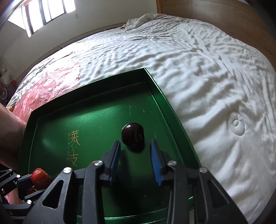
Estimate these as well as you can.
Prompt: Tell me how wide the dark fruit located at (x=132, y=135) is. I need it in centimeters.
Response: Around 2.8 centimeters, I'd say.

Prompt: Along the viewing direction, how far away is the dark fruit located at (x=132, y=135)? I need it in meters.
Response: The depth is 0.119 meters.

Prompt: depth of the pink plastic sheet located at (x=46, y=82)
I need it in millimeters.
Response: Close to 279 millimeters.

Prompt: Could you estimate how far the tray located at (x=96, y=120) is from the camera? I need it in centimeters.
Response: Its depth is about 16.7 centimeters.

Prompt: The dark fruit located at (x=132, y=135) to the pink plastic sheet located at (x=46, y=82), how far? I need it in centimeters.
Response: Around 39.4 centimeters.

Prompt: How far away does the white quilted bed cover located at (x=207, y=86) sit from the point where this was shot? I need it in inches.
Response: Depth: 6.6 inches.

